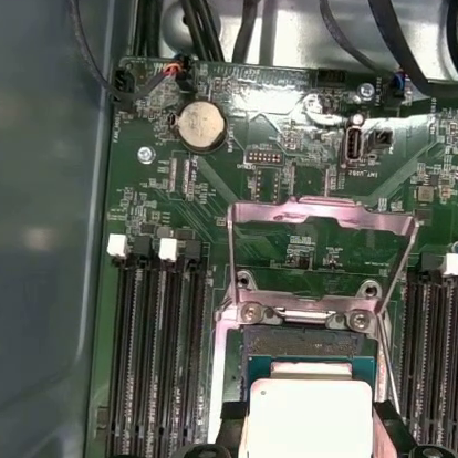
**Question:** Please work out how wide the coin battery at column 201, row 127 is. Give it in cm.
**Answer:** 2.1 cm

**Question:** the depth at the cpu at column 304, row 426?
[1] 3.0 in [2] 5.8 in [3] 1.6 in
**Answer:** 2

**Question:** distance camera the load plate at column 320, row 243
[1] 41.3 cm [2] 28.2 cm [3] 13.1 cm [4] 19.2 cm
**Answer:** 4

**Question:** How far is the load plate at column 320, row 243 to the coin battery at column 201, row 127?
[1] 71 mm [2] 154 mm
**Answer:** 1

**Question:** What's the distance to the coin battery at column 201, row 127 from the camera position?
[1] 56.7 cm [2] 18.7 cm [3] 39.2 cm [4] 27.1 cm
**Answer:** 2

